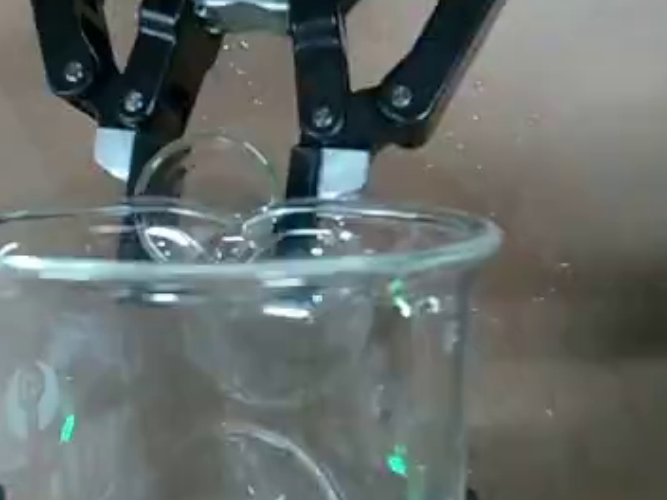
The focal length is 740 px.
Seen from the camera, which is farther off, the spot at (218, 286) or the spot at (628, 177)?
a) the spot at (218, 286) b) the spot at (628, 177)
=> b
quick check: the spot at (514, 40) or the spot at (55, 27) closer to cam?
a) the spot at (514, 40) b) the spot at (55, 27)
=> b
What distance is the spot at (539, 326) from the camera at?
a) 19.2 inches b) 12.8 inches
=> b
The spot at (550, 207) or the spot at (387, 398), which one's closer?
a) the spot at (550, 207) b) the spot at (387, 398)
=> b
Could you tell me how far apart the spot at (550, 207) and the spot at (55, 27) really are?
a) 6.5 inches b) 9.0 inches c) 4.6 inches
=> b
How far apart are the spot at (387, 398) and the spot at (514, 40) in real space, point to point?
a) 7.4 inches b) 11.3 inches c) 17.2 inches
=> a
